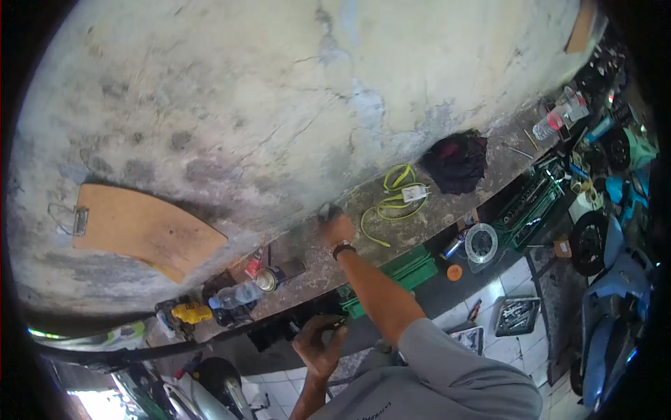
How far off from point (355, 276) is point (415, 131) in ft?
1.155

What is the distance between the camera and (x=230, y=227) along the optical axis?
501mm

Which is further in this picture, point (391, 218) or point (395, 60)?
point (391, 218)

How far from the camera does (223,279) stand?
73.3 cm

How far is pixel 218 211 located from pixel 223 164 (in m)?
0.150

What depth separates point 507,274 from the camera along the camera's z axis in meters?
1.103

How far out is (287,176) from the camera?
435 mm

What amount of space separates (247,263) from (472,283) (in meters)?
1.322

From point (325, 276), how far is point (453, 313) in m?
1.042

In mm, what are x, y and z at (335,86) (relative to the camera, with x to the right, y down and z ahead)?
(-2, -174, 273)

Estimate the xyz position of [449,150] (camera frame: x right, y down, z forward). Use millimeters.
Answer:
(300, -152, 506)

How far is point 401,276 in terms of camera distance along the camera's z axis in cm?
105.2

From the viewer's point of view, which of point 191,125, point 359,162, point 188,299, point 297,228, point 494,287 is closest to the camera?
point 191,125

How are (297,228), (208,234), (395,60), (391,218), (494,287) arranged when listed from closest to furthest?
1. (395,60)
2. (208,234)
3. (391,218)
4. (297,228)
5. (494,287)

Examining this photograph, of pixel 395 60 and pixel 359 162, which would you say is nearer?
pixel 395 60

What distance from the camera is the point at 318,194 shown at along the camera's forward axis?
57.9 cm

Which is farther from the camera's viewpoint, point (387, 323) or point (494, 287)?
point (494, 287)

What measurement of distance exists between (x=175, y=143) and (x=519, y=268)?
5.956 feet

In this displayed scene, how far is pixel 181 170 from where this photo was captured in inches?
10.49

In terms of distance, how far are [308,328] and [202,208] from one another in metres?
0.312

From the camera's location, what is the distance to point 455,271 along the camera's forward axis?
3.484 ft

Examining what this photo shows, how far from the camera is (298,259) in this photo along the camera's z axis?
2.213 ft

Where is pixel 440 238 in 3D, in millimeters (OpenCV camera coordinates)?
(659, 196, 1250)
